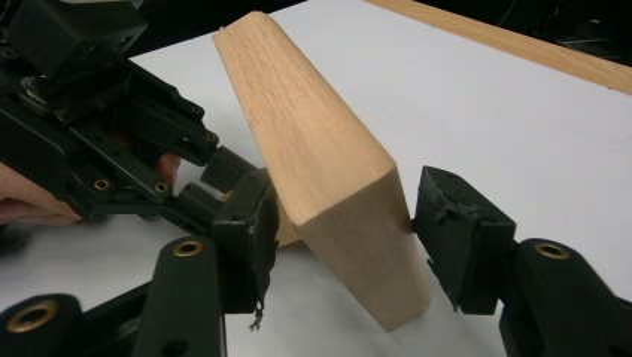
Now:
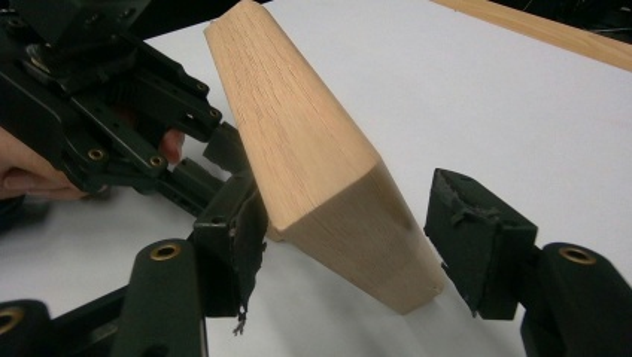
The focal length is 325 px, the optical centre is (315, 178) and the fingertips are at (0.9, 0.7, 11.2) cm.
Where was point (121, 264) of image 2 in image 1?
[122, 285]
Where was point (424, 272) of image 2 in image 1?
[414, 286]
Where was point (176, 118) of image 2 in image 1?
[172, 142]
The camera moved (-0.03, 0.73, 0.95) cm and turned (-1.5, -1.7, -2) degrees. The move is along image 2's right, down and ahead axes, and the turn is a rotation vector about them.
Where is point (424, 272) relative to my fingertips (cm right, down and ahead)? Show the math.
In image 1: (414, 286)
Lens distortion: small
With the camera's turn undone = (414, 286) rotated by (1.5, 1.7, 2) degrees = (420, 281)
Shift in y = 281 - 272 = 9 px, too small to triangulate
Depth ≈ 12.9 cm
Right of the camera = (x - centre x) · depth / focal length = (424 - 315) · 12.9 / 325 = 4.3 cm
Down from the camera = (y - centre y) · depth / focal length = (272 - 178) · 12.9 / 325 = 3.7 cm
Offset = (right, down, depth) - fingertips = (4.3, 3.7, 12.9) - (0.9, 0.7, 11.2) = (3.4, 3.0, 1.7) cm
Between the fingers? no
